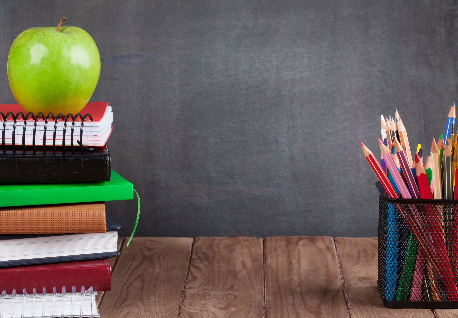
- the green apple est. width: 8.3 centimetres
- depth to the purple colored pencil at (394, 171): 55.8 centimetres
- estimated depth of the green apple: 55.8 centimetres
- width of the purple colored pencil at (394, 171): 0.7 centimetres
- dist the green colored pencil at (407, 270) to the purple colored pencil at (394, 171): 9.2 centimetres
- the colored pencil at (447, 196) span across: 0.6 centimetres
